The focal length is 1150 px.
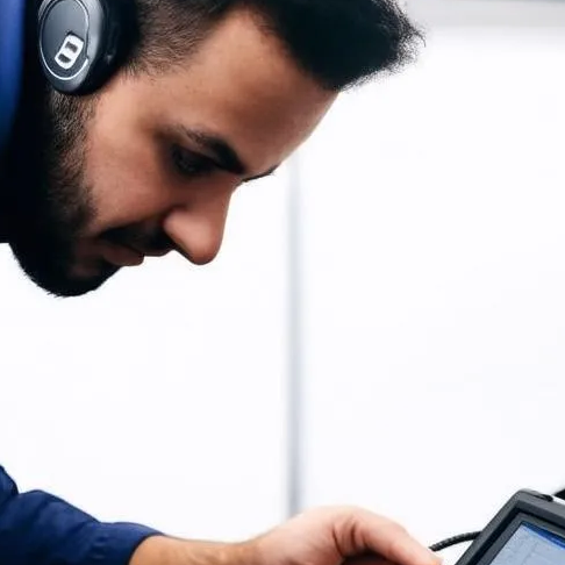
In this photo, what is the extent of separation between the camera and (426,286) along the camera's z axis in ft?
11.7

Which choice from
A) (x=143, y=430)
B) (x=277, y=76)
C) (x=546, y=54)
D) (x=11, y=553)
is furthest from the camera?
(x=546, y=54)

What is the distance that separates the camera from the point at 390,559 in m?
1.14

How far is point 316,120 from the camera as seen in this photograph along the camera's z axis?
109 centimetres

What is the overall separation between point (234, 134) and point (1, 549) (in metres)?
0.53

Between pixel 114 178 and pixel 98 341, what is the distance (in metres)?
2.19

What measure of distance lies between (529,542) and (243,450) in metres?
2.37

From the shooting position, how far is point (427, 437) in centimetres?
351

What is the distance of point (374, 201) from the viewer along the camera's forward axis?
3.57 m

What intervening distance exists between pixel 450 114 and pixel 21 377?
157cm

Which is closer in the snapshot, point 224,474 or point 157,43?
point 157,43

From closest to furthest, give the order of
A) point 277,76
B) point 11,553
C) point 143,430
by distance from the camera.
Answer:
point 277,76 → point 11,553 → point 143,430

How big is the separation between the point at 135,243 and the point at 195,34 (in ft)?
0.71

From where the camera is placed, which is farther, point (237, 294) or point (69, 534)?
point (237, 294)

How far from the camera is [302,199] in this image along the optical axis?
3505 mm

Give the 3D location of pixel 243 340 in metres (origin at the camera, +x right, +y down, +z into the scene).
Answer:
(-0.11, 0.17, 3.32)

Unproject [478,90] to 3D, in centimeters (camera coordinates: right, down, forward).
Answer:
(63, -62, 373)

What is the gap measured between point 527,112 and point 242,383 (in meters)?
1.32

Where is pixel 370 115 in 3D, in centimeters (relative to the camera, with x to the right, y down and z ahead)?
(27, -51, 362)

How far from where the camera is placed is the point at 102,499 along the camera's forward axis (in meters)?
3.16

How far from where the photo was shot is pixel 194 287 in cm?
329

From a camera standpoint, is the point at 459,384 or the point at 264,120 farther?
the point at 459,384

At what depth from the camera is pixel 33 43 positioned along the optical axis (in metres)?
1.05
